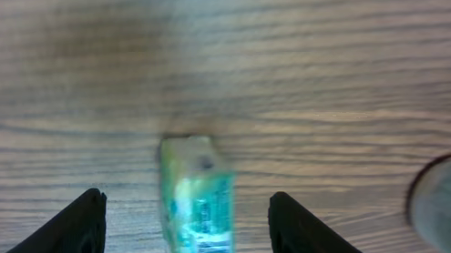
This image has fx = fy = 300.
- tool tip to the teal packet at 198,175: 3 centimetres
